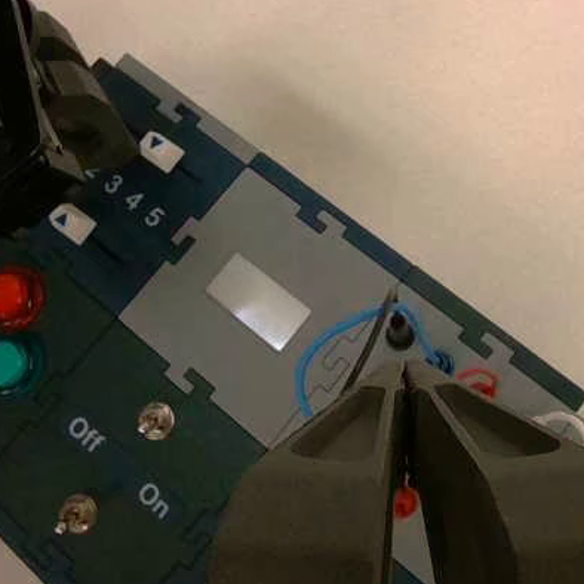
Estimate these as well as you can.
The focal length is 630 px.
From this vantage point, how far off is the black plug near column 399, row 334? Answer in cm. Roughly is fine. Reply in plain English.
It's about 28cm away.
